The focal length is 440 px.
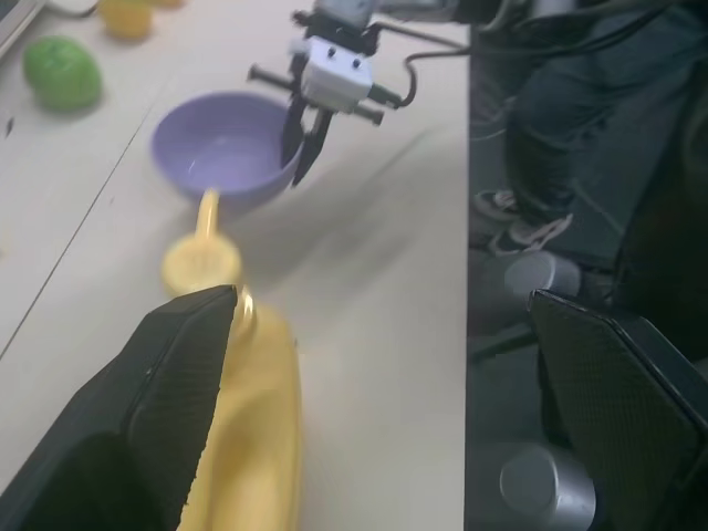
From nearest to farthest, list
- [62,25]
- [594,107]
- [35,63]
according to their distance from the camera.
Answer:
[35,63]
[62,25]
[594,107]

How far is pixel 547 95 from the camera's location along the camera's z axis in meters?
0.881

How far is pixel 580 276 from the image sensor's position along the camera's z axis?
0.529 m

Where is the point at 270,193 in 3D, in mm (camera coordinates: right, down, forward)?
(-67, -59, 351)

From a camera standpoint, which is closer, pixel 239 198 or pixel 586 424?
pixel 586 424

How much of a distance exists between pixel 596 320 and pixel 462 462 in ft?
1.011

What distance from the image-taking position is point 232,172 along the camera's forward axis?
0.379 metres

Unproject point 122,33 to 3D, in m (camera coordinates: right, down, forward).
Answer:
(-0.283, -0.286, 0.528)

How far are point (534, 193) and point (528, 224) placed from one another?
0.140m

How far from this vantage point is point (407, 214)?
46.1 centimetres

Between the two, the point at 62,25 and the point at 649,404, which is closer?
the point at 649,404

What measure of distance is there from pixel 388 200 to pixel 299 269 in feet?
0.412

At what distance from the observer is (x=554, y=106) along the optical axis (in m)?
0.883

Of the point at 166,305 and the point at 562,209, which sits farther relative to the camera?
the point at 562,209

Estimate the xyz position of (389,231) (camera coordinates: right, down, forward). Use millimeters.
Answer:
(37, -36, 447)

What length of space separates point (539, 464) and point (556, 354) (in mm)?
386

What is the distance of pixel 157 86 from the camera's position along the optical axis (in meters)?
0.500

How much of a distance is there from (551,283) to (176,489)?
51.2 centimetres

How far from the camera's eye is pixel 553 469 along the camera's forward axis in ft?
1.313

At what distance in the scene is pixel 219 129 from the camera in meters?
0.393

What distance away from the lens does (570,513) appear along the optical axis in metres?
0.383

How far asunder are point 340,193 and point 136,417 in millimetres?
417

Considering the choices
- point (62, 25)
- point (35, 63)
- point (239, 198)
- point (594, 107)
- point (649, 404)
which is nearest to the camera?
point (649, 404)
